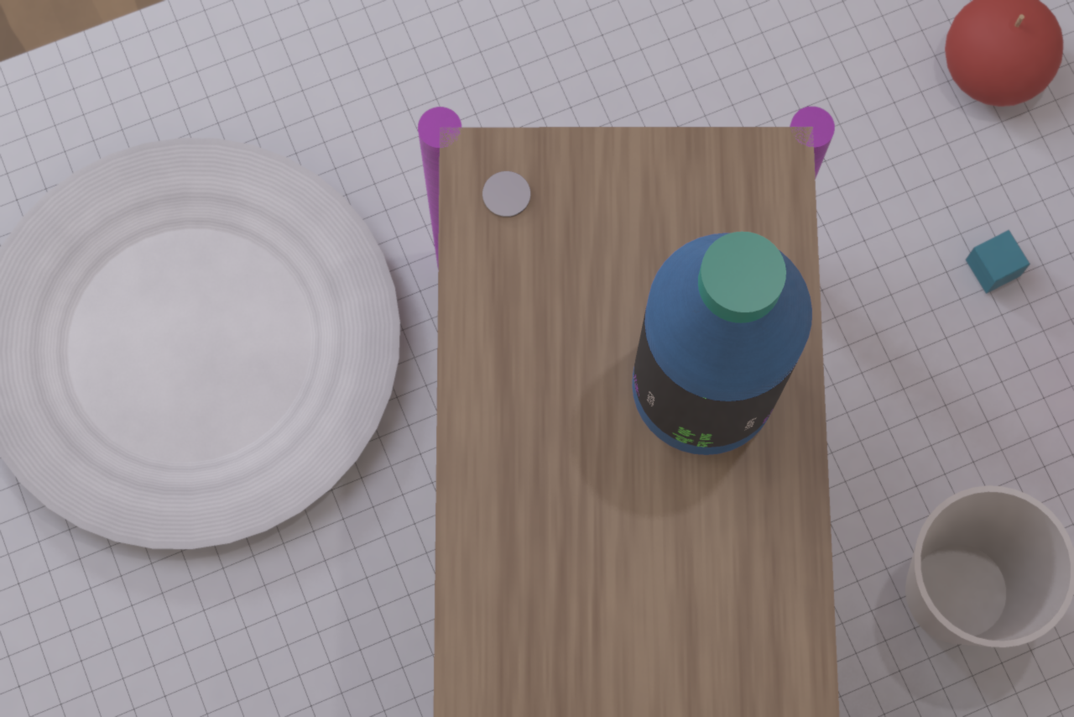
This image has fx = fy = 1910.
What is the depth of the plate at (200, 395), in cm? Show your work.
Actual span ~ 22.5 cm
Opposite edges: (200, 138), (200, 546)
Span in pixels = 546 - 138 = 408 px
Distance = focal length * actual span / span in pixels = 1910 * 22.5 / 408 = 105.3 cm
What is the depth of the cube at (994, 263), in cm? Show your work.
Actual span ~ 2.7 cm
Opposite edges: (975, 275), (1020, 248)
Span in pixels = sqrt((1020 - 975)**2 + (275 - 248)**2) = 52 px
Distance = focal length * actual span / span in pixels = 1910 * 2.7 / 52 = 99.2 cm
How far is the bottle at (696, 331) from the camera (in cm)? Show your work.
Actual span ~ 5.9 cm
Opposite edges: (646, 306), (788, 377)
Span in pixels = sqrt((788 - 646)**2 + (377 - 306)**2) = 159 px
Distance = focal length * actual span / span in pixels = 1910 * 5.9 / 159 = 70.9 cm
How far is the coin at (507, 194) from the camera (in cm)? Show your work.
Actual span ~ 2.1 cm
Opposite edges: (482, 194), (529, 194)
Span in pixels = 529 - 482 = 47 px
Distance = focal length * actual span / span in pixels = 1910 * 2.1 / 47 = 85.3 cm
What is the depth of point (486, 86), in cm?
107.1
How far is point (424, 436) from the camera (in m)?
1.017
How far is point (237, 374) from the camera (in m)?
1.021
